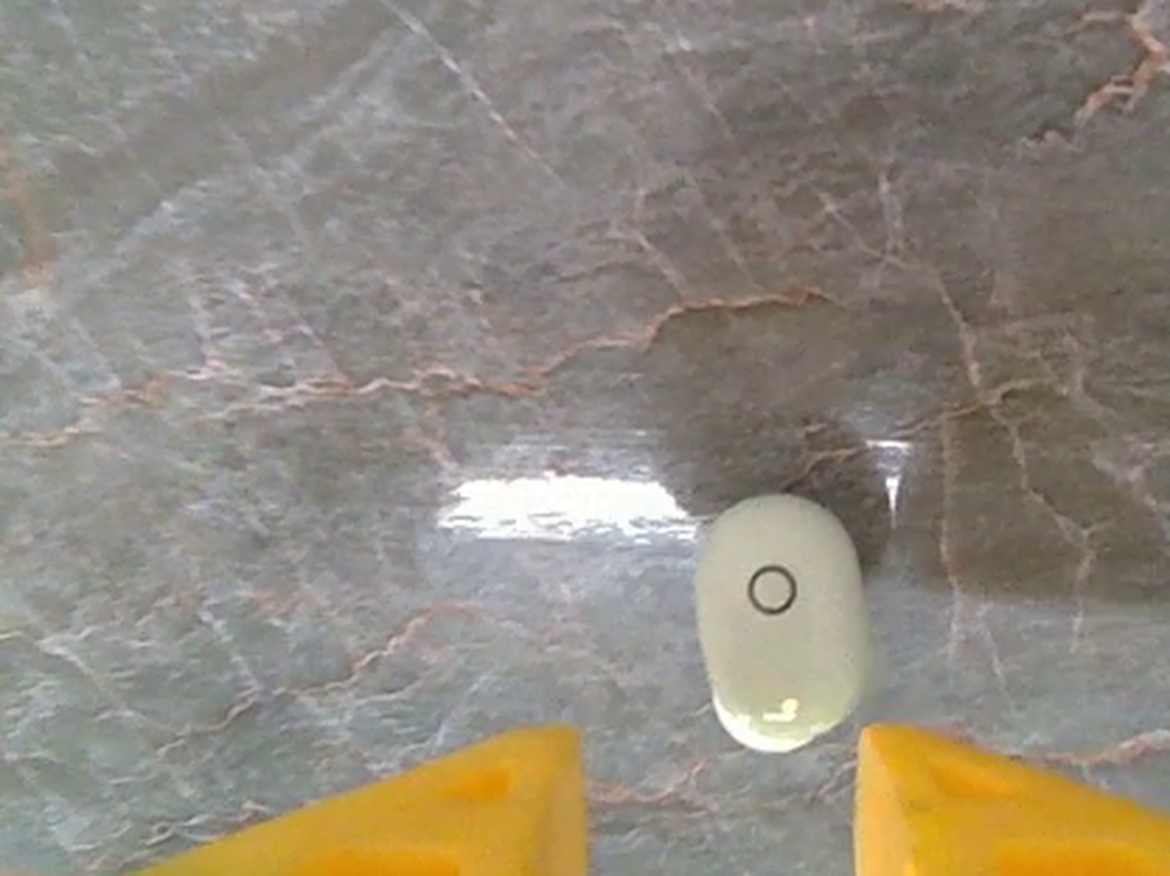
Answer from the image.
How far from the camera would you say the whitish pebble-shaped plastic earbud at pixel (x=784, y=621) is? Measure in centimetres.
9.8 centimetres
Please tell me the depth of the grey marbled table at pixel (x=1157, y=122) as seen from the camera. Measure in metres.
0.083 metres
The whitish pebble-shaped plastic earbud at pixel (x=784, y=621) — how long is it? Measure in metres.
0.024 metres
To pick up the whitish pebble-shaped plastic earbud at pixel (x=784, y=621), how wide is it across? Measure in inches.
0.6 inches
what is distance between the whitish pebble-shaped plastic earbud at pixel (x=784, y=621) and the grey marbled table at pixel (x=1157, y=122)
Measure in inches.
2.0 inches
